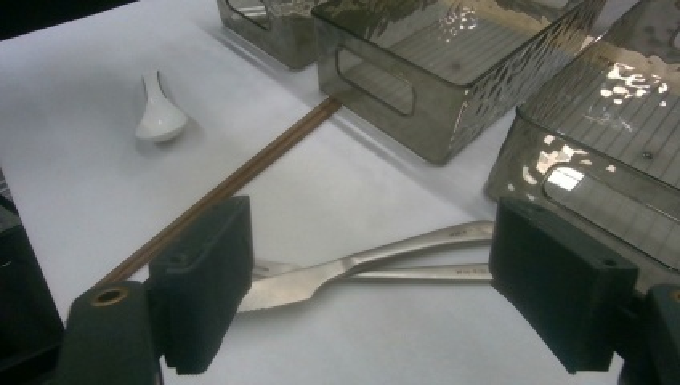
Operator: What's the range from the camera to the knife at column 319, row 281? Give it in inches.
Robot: 8 in
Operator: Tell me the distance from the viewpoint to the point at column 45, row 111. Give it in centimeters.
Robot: 34 cm
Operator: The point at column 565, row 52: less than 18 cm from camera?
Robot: no
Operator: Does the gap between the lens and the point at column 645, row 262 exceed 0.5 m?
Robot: no
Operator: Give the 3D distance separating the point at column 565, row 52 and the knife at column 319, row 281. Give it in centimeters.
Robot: 32 cm
